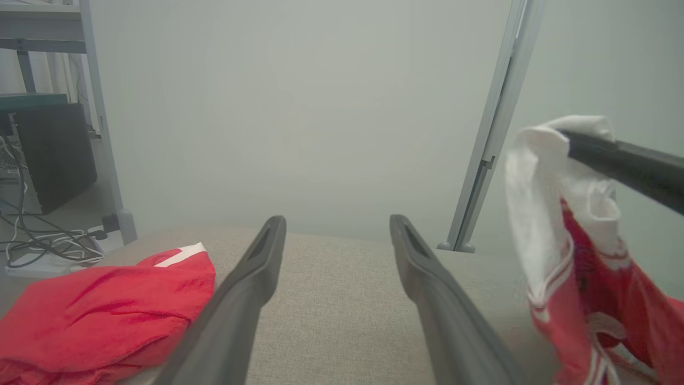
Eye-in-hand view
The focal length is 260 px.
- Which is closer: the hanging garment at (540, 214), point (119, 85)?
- the hanging garment at (540, 214)
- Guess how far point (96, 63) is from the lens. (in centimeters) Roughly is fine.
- 60 centimeters
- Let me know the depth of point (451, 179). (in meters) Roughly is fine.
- 0.69 meters
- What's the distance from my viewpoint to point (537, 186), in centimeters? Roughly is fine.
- 13 centimeters
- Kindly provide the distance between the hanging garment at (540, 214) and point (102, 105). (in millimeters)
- 899 millimeters
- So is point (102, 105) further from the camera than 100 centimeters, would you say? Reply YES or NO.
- NO
